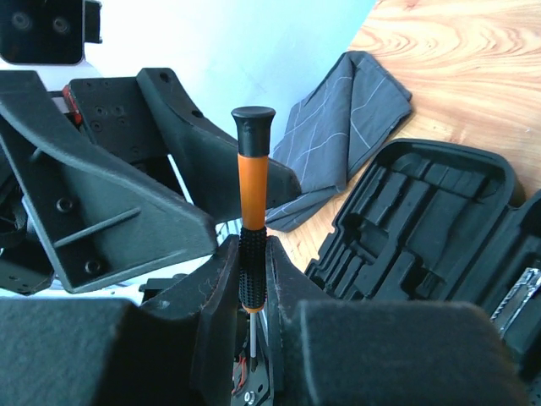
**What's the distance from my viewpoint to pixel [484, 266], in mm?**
Approximately 203 millimeters

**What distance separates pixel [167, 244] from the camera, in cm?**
Approximately 12.1 centimeters

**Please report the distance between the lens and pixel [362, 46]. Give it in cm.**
Approximately 50.5 centimeters

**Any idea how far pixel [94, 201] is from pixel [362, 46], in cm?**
Approximately 49.1 centimeters

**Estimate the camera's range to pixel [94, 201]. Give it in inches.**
Approximately 5.4 inches

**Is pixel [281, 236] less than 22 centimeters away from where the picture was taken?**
No

